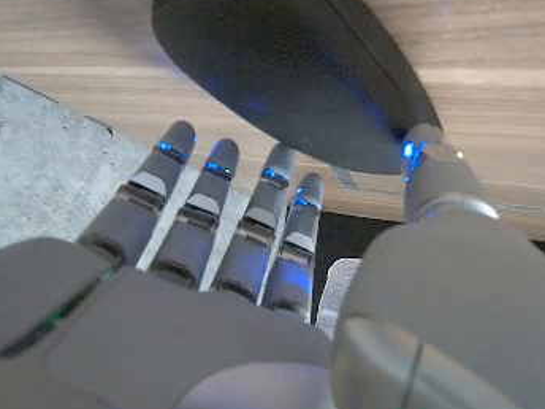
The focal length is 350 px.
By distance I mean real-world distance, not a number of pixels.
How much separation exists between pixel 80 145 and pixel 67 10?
19.9cm

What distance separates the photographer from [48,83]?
0.263m

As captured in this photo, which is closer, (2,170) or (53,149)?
(2,170)

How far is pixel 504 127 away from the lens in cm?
18.5

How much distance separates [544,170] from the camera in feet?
0.766

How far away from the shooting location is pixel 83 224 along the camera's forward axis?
355 mm

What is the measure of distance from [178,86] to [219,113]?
0.127 feet

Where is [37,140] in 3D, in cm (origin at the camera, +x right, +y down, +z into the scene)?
(-19.4, -4.9, 30.4)

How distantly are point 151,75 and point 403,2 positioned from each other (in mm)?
154

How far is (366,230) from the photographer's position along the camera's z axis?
638 millimetres

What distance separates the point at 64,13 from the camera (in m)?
0.167

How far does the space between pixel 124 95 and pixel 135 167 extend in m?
0.161

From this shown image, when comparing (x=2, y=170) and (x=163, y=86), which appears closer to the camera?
(x=163, y=86)

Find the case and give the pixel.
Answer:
(266, 42)

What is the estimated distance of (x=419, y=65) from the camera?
144 mm

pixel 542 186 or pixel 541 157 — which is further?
pixel 542 186

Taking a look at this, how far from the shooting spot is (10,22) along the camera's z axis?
18.7 centimetres

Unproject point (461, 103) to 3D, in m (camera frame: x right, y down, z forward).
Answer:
(0.095, -0.046, 0.170)
